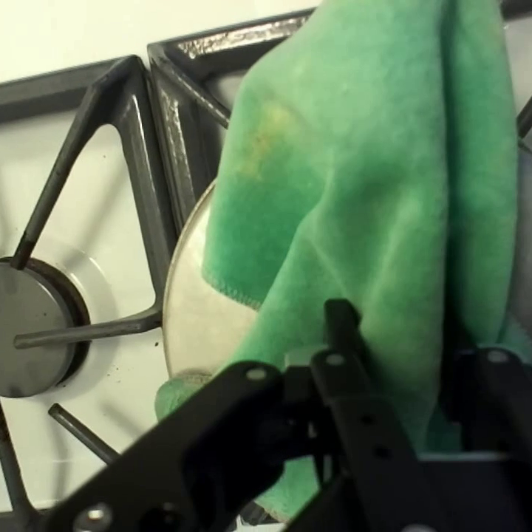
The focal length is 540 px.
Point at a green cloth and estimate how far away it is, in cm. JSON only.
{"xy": [367, 168], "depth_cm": 13.9}
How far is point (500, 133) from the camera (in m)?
0.144
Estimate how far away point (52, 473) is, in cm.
34.3
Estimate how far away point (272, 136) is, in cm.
16.4
